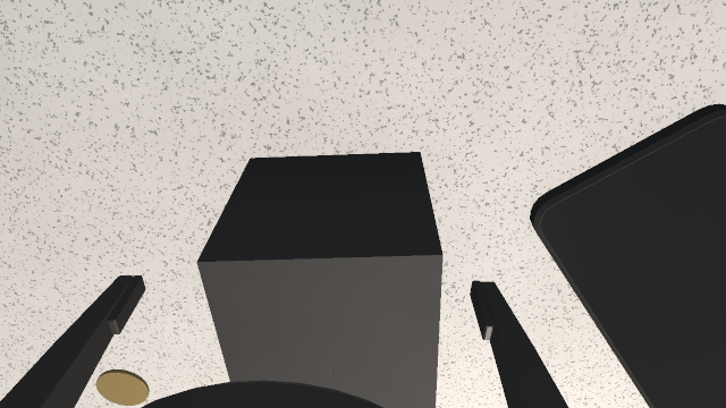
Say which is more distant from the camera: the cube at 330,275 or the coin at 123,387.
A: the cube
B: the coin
B
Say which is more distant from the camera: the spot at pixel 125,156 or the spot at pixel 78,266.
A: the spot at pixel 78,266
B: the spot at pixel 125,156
A
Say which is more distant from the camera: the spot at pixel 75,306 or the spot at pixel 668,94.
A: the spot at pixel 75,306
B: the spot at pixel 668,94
A
